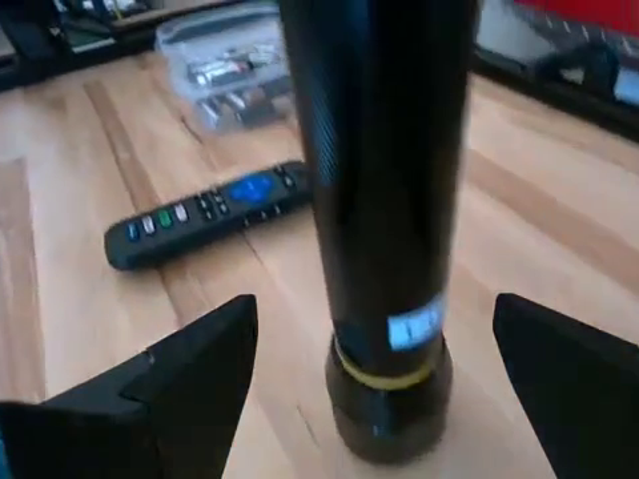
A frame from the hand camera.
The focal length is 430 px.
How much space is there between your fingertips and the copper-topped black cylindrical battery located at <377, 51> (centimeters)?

I'd put it at 6 cm.

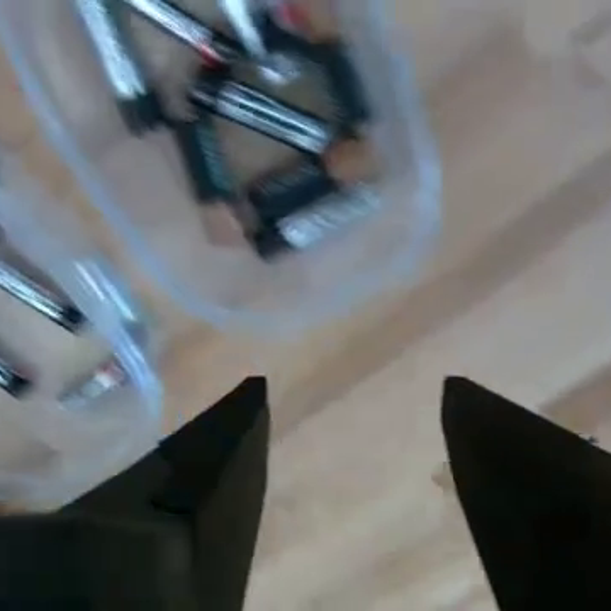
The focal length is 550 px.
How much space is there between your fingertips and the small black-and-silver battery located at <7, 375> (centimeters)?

I'd put it at 20 cm.

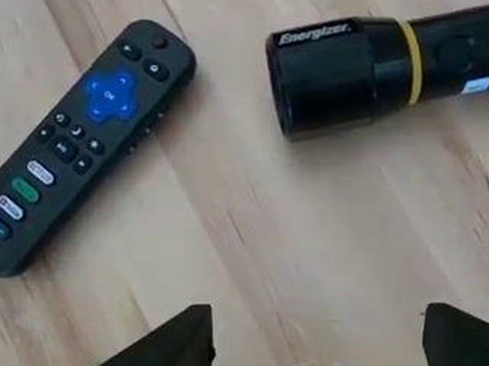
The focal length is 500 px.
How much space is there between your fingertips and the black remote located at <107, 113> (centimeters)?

I'd put it at 17 cm.

